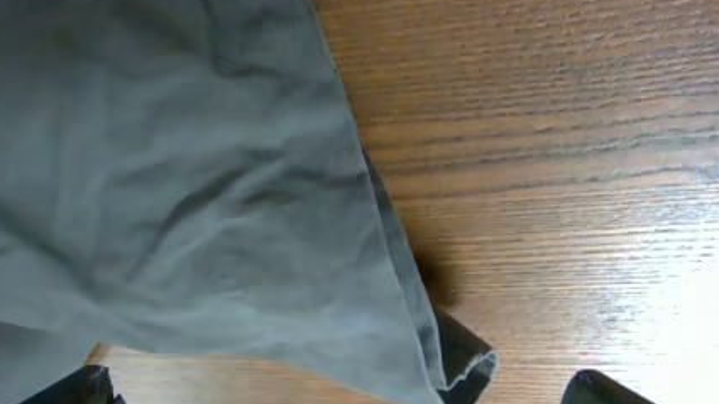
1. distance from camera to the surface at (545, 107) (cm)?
18.4 cm.
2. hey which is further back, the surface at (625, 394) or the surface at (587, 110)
The surface at (587, 110).
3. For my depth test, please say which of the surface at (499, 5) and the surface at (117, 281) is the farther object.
The surface at (117, 281).
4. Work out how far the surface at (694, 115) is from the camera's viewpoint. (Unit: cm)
17.6 cm.
